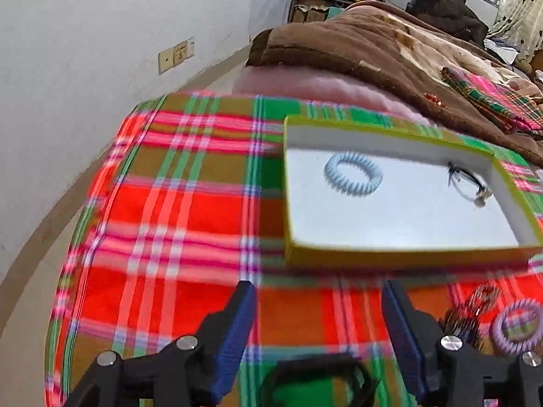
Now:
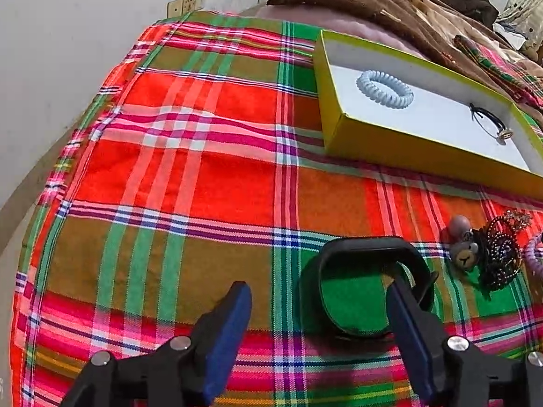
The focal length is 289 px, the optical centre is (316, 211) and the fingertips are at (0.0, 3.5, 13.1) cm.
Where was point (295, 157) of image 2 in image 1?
[257, 274]
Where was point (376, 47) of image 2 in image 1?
[345, 125]
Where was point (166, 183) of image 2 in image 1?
[150, 307]
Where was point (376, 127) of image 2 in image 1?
[327, 251]
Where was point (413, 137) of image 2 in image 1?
[366, 252]
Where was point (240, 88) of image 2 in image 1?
[209, 198]
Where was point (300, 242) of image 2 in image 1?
[261, 358]
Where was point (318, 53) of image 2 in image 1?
[283, 142]
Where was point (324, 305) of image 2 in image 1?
out of view
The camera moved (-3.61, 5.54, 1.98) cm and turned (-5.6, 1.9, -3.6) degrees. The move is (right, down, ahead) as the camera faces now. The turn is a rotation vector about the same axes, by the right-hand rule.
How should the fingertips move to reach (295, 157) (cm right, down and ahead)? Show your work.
Match in image 1: (257, 274)
Lens distortion: small
With the camera's turn undone = (257, 274) rotated by (5.6, -1.9, 3.6) degrees = (245, 241)
Parallax in y = 241 - 157 = 84 px
Pixels from centre = 241 - 211 = 30 px
Depth = (focal length * move down - pixels from centre * move ahead) / parallax = (289 * 5.54 - 30 * 1.98) / 84 = (1601.06 - 59.4) / 84 = 1541.66 / 84 = 18.4 cm
Right of the camera = (x - centre x) * depth / focal length = (295 - 316) * 18.4 / 289 = -1.3 cm
Down from the camera = (y - centre y) * depth / focal length = (157 - 211) * 18.4 / 289 = -3.4 cm
Offset = (right, down, depth) - fingertips = (-1.3, -3.4, 18.4) - (0.0, 3.5, 13.1) = (-1.3, -6.9, 5.3) cm
If I closed now, would that point be between the fingertips? no
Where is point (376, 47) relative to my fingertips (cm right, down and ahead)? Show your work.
Match in image 1: (345, 125)
Lens distortion: too large to triangulate
Depth by eye: about 26.0 cm
Right of the camera: about 6.2 cm
Down from the camera: about -17.0 cm
Offset = (right, down, depth) - fingertips = (6.2, -17.0, 26.0) - (0.0, 3.5, 13.1) = (6.2, -20.5, 12.9) cm
If I closed now, would that point be between the fingertips? no
